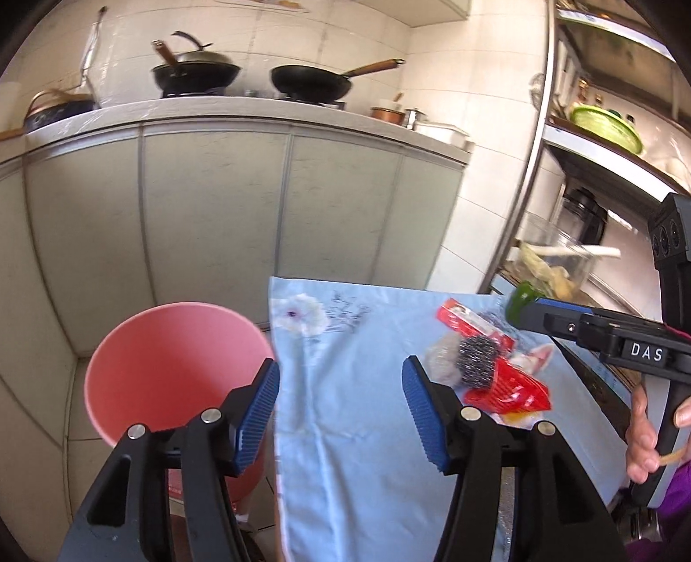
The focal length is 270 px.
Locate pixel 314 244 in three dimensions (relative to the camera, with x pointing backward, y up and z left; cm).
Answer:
(-87.8, 11.8, 10.1)

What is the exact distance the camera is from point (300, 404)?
0.784 ft

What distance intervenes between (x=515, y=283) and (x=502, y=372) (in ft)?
1.317

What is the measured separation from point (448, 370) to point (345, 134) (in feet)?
2.306

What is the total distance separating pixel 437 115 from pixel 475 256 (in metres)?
0.713

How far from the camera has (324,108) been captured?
632 millimetres

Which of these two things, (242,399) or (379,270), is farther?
(379,270)

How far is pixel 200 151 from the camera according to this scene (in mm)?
548

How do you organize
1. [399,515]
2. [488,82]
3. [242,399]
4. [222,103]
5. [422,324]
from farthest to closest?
[488,82]
[222,103]
[422,324]
[399,515]
[242,399]

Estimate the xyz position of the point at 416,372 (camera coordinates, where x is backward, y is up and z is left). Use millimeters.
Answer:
(-102, -37, -29)

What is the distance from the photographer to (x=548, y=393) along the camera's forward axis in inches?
8.72

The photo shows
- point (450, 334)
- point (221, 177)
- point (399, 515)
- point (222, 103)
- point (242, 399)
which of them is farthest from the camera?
point (221, 177)

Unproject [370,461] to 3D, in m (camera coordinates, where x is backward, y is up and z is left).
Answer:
(-0.202, -0.160, -0.023)

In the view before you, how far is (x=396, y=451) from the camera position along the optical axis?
0.215 metres

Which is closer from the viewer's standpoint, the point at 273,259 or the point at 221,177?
the point at 221,177

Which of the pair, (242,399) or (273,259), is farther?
(273,259)

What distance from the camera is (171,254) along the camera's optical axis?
637 millimetres

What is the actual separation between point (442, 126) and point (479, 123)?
0.194m

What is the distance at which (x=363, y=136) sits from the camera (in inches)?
29.52

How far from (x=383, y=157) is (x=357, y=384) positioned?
2.492 ft

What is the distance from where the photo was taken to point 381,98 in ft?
4.115

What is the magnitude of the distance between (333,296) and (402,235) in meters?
0.726

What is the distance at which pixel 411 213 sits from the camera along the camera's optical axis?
102.0 cm
